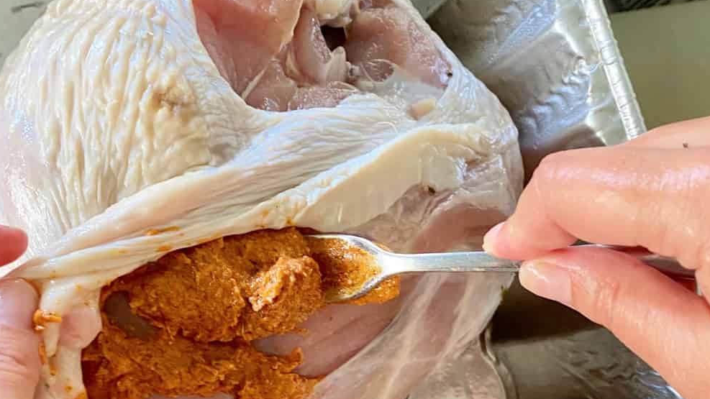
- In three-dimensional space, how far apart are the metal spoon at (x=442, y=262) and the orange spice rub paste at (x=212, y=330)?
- 0.076 m
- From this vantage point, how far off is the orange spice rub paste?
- 0.307 m
